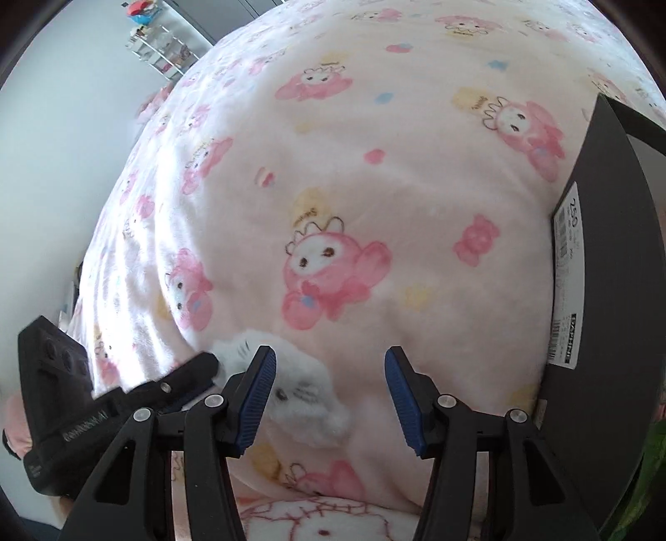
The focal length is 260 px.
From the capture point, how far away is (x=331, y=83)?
209 mm

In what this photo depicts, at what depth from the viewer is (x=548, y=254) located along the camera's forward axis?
0.114 m

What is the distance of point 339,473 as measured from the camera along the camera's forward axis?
127mm

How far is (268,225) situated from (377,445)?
0.562 feet

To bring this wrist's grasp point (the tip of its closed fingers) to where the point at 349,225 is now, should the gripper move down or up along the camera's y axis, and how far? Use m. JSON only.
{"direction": "up", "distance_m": 0.076}

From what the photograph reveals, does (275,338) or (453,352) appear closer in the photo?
(453,352)

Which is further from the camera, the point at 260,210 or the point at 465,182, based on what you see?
the point at 260,210

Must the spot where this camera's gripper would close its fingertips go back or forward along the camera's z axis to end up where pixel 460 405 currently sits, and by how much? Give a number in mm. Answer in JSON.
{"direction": "back", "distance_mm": 59}

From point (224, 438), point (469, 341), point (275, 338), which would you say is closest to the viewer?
point (224, 438)

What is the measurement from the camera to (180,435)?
6.0cm

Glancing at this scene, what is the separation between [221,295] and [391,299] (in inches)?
5.43

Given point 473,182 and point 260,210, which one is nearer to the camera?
point 473,182

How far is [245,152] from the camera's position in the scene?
228mm

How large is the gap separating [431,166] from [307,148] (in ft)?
0.346

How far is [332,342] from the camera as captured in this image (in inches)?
6.13

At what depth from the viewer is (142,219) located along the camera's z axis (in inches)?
11.48

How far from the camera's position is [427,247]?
5.70 inches

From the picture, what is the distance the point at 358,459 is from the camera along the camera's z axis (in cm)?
12.6

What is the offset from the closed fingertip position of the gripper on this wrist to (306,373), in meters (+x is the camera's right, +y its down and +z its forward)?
(-0.015, 0.018, 0.024)

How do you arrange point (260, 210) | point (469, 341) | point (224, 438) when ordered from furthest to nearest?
1. point (260, 210)
2. point (469, 341)
3. point (224, 438)

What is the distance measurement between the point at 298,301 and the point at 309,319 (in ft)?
0.051

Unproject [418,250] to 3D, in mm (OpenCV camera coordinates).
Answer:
(53, -21, 147)

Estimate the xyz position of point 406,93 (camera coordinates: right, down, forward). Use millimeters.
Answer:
(67, -168, 171)

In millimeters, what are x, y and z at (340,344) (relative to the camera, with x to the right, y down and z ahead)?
(7, 36, 153)

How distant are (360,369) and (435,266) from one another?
0.074 m

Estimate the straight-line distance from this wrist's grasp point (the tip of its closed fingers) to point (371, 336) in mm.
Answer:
30

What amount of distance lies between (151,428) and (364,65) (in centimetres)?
32.9
